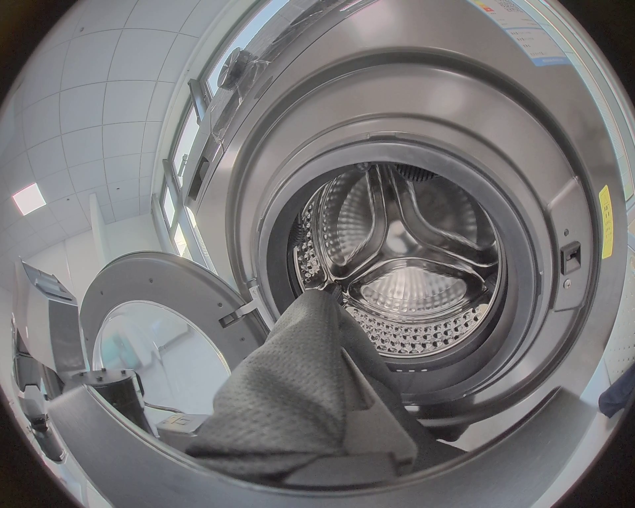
Distance from the spot at pixel 205,209 to the spot at pixel 315,125 in metres? Answer in a sentence.
They're about 0.25 m apart.
Find the depth of the spot at pixel 315,125. [metres] Answer in a sentence.
The camera is 0.13 m from the spot at pixel 315,125.
Between the spot at pixel 216,284 and the spot at pixel 423,397, what's the distance in metres? Tell me briefly.
About 0.34 m, straight-line.
